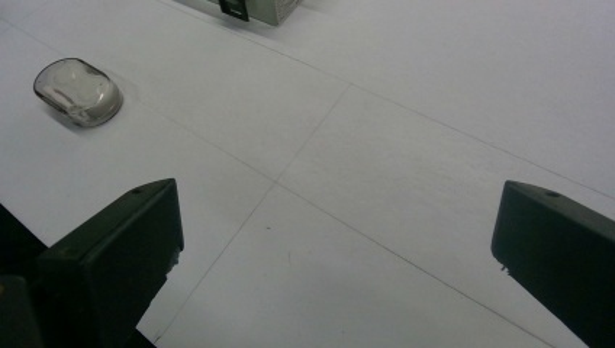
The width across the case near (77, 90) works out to 0.041m.
